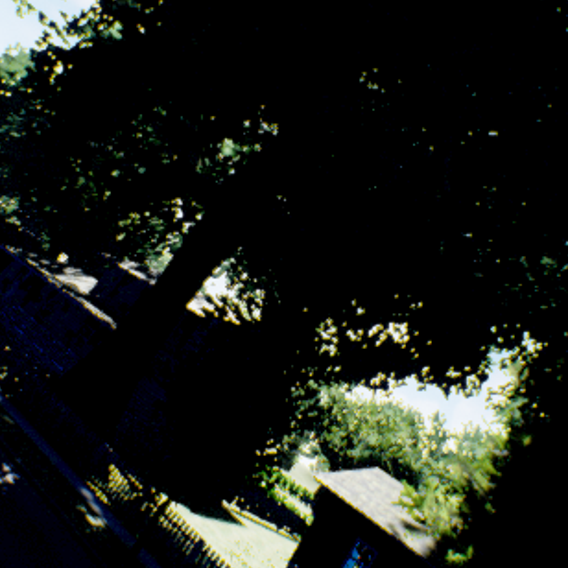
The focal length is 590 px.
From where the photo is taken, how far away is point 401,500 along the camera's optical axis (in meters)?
27.2

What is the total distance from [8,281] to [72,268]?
563cm

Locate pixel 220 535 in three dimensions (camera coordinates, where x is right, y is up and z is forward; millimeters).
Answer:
(-2889, -11163, 27404)

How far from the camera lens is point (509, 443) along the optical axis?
26.3 meters

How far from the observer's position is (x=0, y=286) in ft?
152

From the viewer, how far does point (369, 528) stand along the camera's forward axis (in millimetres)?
25979

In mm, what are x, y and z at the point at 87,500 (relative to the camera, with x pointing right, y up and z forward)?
(-5748, -6244, 17674)

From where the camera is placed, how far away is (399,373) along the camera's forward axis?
27903mm

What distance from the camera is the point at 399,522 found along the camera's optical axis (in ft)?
84.6

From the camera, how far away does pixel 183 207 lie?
99.0ft

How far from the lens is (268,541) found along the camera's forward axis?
118ft

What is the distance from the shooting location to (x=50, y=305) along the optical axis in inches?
1701

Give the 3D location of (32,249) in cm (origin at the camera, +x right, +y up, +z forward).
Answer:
(-2527, 358, 5858)
